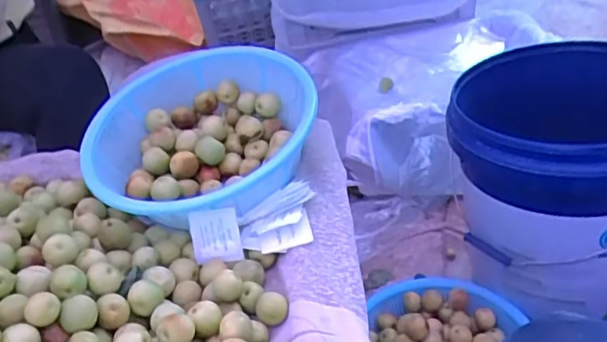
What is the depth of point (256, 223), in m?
0.59
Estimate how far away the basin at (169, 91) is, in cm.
69.4
